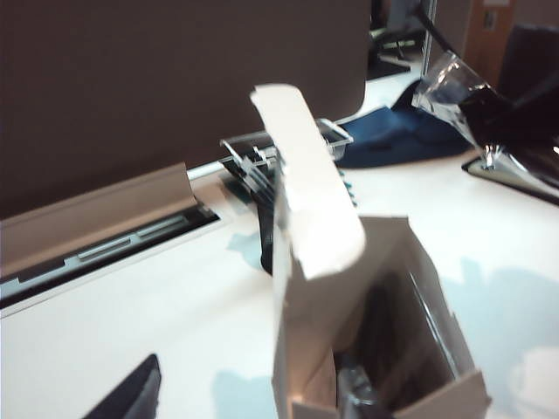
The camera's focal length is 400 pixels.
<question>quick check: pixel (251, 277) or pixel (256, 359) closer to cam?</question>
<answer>pixel (256, 359)</answer>
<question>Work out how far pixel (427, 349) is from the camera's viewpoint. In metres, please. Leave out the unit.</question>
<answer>0.203</answer>
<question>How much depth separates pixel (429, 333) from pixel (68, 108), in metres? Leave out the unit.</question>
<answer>0.306</answer>
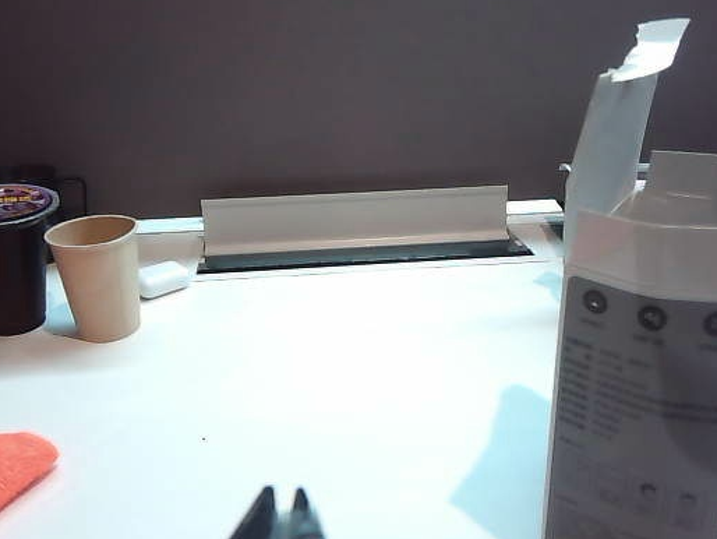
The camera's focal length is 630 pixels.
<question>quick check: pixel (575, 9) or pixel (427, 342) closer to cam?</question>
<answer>pixel (427, 342)</answer>
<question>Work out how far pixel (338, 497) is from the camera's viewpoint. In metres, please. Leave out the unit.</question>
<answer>0.378</answer>
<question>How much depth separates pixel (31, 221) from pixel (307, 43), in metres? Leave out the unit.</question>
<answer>0.194</answer>
